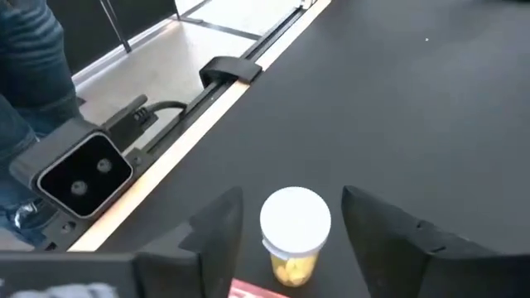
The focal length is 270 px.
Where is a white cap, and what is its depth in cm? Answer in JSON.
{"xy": [295, 216], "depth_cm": 10.0}
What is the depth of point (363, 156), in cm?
19.2
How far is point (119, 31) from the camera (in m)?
1.83
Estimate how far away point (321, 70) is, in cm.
25.8
